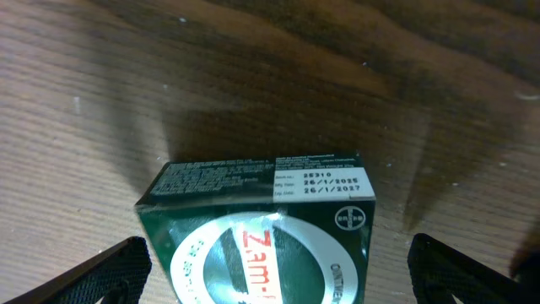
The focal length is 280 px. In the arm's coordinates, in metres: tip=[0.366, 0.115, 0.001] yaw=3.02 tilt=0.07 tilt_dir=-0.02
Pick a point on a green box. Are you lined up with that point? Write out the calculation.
Green box: at (257, 224)
Going straight down, the gripper lands at: (269, 249)
Error right in the image: about -0.002 m
Error up in the image: about 0.025 m
Image right, in the arm's axes = (cos(yaw), sin(yaw)) = (cos(3.02), sin(3.02)) = (-0.993, 0.121)
Image up, in the arm's axes = (-sin(yaw), cos(yaw)) = (-0.121, -0.993)
Move = error right * image right + error up * image up = -0.002 * (-0.993, 0.121) + 0.025 * (-0.121, -0.993) = (-0.001, -0.025) m
Goal = tip + move = (0.366, 0.115) + (-0.001, -0.025) = (0.365, 0.090) m
Length of the move = sqrt((-0.001)^2 + (-0.025)^2) = 0.025 m
Lined up (within 0.02 m)? 0.025 >= 0.02, so no
